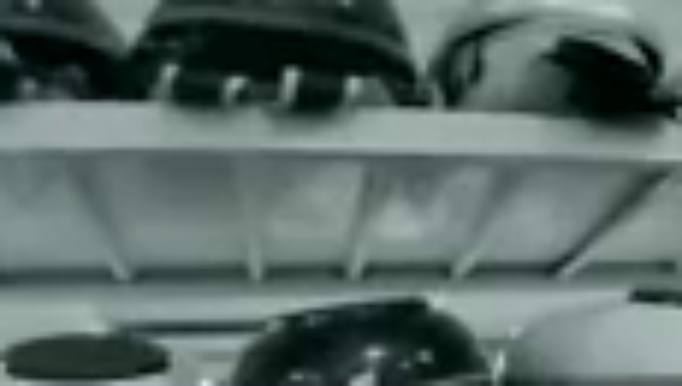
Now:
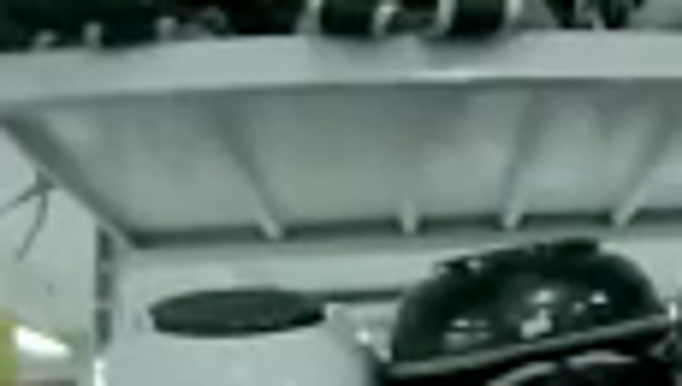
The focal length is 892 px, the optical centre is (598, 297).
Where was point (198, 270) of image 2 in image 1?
[50, 311]
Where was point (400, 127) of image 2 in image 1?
[246, 187]
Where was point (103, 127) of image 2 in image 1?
out of view
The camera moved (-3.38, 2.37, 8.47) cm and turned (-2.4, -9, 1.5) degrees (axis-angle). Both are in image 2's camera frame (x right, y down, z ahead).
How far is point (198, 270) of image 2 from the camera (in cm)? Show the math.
In image 1: (50, 311)
Lens distortion: too large to triangulate
Estimated depth ≈ 126.8 cm
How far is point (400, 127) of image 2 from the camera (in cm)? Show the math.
In image 1: (246, 187)
Lens distortion: too large to triangulate
Estimated depth ≈ 97.9 cm
